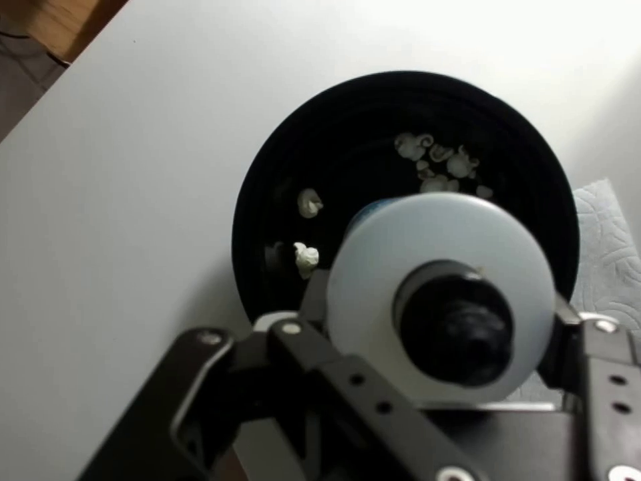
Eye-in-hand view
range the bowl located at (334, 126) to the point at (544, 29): 14.1 cm
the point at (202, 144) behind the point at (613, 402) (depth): 23.6 cm
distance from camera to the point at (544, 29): 29.0 cm
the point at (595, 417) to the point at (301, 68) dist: 27.4 cm
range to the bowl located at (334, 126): 27.6 cm
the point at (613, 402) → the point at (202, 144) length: 28.5 cm
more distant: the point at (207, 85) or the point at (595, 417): the point at (207, 85)
